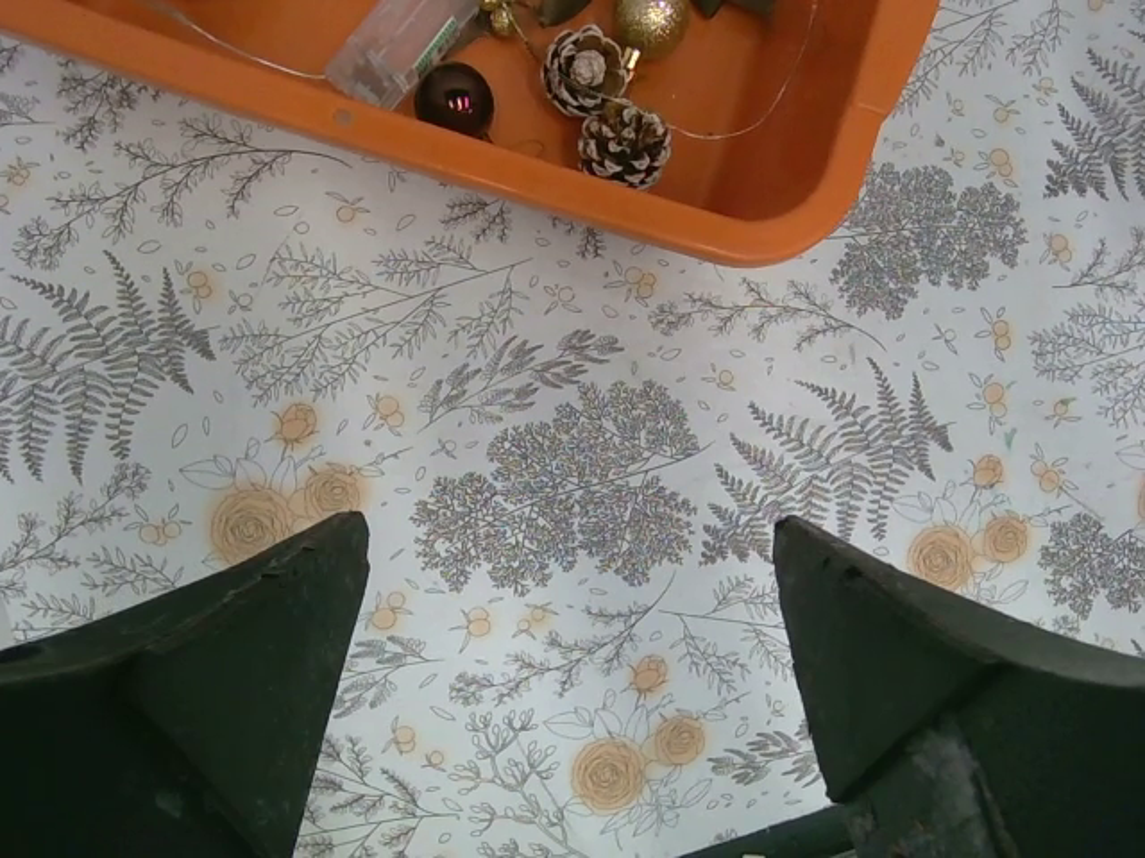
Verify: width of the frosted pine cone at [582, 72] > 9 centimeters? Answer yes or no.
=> no
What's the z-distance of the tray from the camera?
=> approx. 31.7 centimeters
